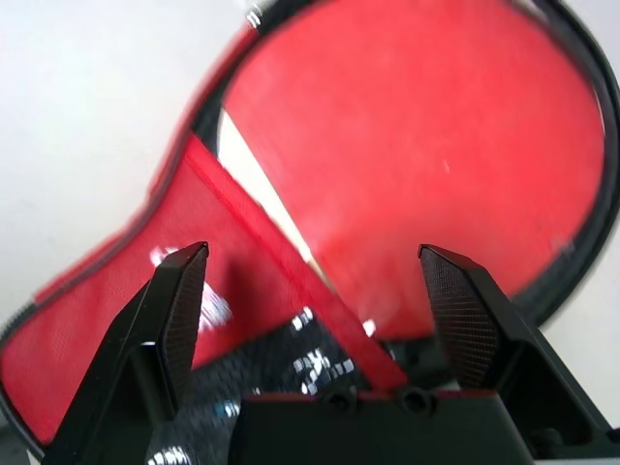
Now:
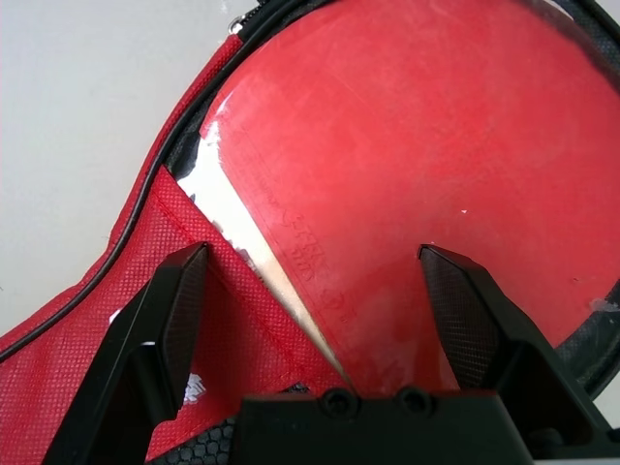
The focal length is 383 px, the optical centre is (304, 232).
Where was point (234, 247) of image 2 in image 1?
[253, 199]
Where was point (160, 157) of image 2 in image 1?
[189, 126]
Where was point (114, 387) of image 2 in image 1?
on the gripper
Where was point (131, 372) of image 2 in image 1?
on the gripper
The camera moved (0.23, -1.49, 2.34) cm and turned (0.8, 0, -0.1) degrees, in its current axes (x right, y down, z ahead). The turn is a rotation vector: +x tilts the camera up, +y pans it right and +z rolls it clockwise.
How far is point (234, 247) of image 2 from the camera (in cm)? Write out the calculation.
In image 1: (253, 199)
Lens distortion: small
With the camera's turn undone = (253, 199) rotated by (-0.8, 0, 0.1) degrees = (253, 204)
Shift in y = 204 − 247 = -43 px
Pixels from centre = 204 − 232 = -28 px
Depth = (focal length × move down − pixels from centre × move ahead) ÷ shift = (383 × (-1.49) − (-28) × 2.34) ÷ (-43) = (-570.67 − (-65.52)) ÷ (-43) = -505.15 ÷ (-43) = 11.7 cm
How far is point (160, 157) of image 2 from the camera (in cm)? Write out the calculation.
In image 1: (189, 126)
Lens distortion: small
With the camera's turn undone = (189, 126) rotated by (-0.8, 0, 0.1) degrees = (190, 132)
Shift in x = 190 − 160 = 30 px
Pixels from centre = 190 − 304 = -114 px
Depth = (focal length × move right − pixels from centre × move ahead) ÷ shift = (383 × 0.23 − (-114) × 2.34) ÷ 30 = (88.09 − (-266.76)) ÷ 30 = 354.85 ÷ 30 = 11.8 cm
